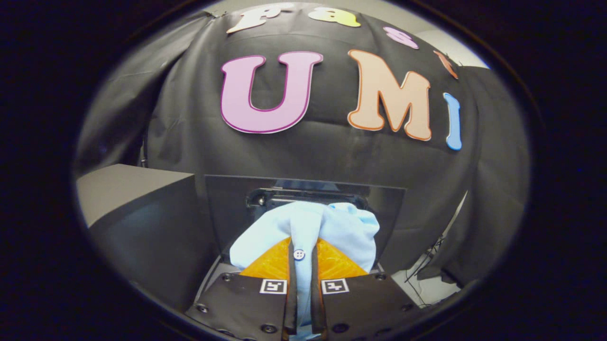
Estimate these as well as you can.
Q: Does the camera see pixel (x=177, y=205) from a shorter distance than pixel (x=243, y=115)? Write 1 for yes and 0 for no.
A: 1
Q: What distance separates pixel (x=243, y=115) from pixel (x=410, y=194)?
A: Straight-line distance, pixel (x=243, y=115) to pixel (x=410, y=194): 620 mm.
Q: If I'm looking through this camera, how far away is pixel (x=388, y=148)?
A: In this image, the depth of pixel (x=388, y=148) is roughly 418 mm.
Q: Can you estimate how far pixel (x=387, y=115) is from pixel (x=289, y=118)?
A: A straight line from pixel (x=289, y=118) to pixel (x=387, y=115) would be 284 mm long.
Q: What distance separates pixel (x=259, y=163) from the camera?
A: The distance between the lens and pixel (x=259, y=163) is 436 mm.
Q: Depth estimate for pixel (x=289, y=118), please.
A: Pixel (x=289, y=118) is at a depth of 394 mm.
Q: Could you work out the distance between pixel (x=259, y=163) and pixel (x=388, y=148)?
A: Pixel (x=259, y=163) and pixel (x=388, y=148) sit about 387 mm from each other.
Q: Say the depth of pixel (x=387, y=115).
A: Relative to the camera, pixel (x=387, y=115) sits at a depth of 377 mm.
